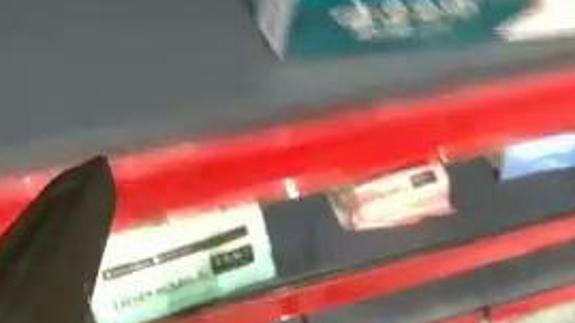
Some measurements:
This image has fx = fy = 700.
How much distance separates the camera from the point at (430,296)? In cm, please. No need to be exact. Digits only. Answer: 113
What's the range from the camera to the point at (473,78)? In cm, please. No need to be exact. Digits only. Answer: 35
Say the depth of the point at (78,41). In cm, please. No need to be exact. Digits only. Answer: 33
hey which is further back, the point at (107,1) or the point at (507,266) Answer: point at (507,266)
